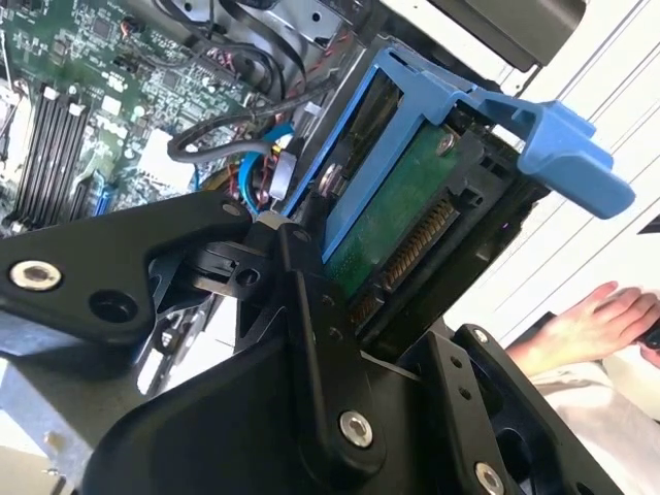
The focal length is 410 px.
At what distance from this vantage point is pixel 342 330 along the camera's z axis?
0.280ft

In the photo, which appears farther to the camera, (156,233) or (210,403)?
(156,233)

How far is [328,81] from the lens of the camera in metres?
0.234

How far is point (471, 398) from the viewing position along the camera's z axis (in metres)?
0.088

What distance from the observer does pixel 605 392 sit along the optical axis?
80.9 centimetres

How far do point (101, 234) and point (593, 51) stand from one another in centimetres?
40.0

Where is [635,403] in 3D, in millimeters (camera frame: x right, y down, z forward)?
(618, 318, 813)

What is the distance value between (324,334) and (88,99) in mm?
357

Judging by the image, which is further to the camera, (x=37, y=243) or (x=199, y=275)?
(x=199, y=275)

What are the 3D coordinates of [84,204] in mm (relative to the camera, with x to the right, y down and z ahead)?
(-233, -39, 387)

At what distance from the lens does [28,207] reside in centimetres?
38.7

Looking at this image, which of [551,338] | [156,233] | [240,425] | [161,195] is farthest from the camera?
[551,338]

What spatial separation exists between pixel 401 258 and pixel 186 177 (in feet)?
1.033

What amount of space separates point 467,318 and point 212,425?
0.463 metres

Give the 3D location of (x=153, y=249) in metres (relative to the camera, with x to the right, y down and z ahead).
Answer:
(-0.036, 0.001, 0.083)

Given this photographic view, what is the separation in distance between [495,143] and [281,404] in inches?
2.65

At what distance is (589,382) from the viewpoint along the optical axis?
2.704ft

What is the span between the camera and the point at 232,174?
12.62 inches

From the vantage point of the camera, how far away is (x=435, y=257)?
96mm

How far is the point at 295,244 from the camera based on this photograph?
0.363ft

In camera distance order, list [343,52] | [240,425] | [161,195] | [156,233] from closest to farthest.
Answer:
1. [240,425]
2. [156,233]
3. [343,52]
4. [161,195]

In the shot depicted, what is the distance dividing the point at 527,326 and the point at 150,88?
0.480 meters

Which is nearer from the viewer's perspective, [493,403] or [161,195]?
[493,403]
